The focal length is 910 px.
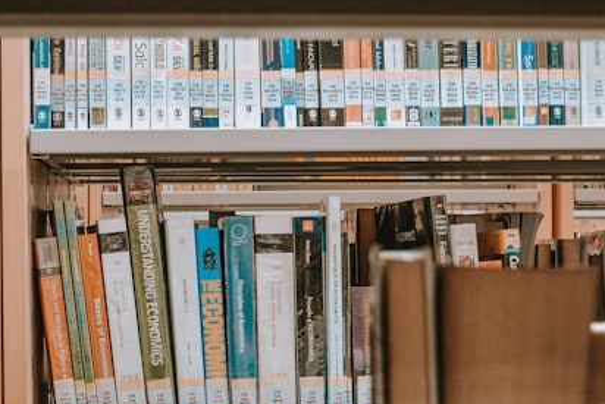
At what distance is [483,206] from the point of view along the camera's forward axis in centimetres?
223

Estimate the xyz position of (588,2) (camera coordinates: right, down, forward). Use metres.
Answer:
(0.20, -0.14, 0.67)

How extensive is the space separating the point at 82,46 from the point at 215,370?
1.85 feet

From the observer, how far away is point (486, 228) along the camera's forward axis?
1.58 m

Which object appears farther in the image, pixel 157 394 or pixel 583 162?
pixel 583 162

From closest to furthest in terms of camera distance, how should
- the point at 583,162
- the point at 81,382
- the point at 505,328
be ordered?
1. the point at 505,328
2. the point at 81,382
3. the point at 583,162

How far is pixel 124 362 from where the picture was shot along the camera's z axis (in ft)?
4.63

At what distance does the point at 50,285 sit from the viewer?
1414mm

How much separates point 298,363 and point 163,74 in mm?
523

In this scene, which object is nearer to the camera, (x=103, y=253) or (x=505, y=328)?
(x=505, y=328)

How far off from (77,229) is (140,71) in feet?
0.93

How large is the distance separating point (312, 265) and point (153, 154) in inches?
12.1

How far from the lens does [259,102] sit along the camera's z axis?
1.53 meters

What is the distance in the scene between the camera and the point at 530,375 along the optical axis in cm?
50

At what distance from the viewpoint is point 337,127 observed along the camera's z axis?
1.46 metres

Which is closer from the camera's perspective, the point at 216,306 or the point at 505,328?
the point at 505,328

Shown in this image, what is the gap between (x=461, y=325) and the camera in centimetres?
50

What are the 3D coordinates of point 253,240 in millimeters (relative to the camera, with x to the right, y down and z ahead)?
(-79, 62, 1443)

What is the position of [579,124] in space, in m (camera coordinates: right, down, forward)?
(0.48, -0.13, 1.60)

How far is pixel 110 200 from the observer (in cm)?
203

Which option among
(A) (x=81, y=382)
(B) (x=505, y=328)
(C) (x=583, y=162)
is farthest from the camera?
(C) (x=583, y=162)

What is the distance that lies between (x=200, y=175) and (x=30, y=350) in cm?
55

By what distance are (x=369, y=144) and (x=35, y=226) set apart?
0.54m
